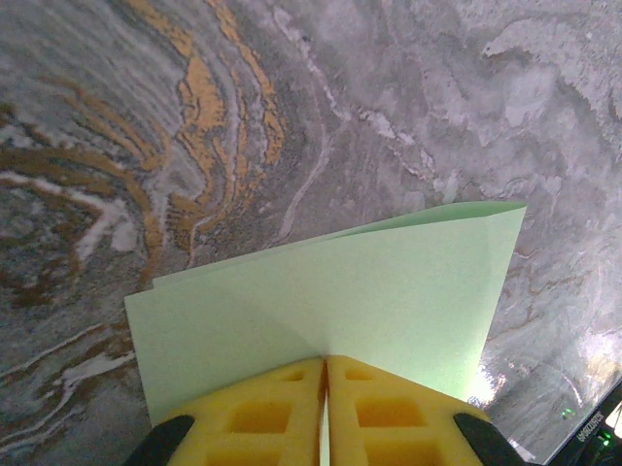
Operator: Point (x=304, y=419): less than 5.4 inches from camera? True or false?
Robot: true
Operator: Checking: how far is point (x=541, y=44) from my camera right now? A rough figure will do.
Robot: about 4 inches
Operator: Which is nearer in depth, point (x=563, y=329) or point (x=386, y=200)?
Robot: point (x=386, y=200)
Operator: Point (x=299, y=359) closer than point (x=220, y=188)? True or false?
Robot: false
